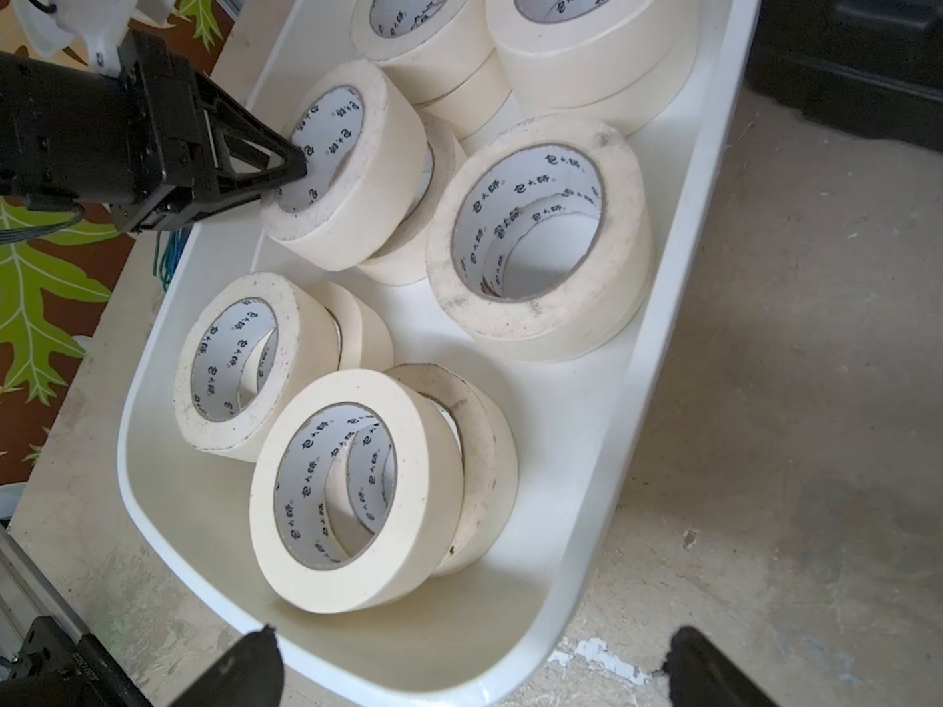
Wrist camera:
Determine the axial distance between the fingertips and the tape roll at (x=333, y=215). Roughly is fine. 22 cm
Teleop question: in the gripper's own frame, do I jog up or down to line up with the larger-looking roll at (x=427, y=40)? up
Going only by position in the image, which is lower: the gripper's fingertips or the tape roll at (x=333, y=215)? the gripper's fingertips
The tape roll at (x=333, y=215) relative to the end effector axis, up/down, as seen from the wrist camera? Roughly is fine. up 6 cm
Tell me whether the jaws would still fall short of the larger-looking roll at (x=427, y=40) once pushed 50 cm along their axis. no
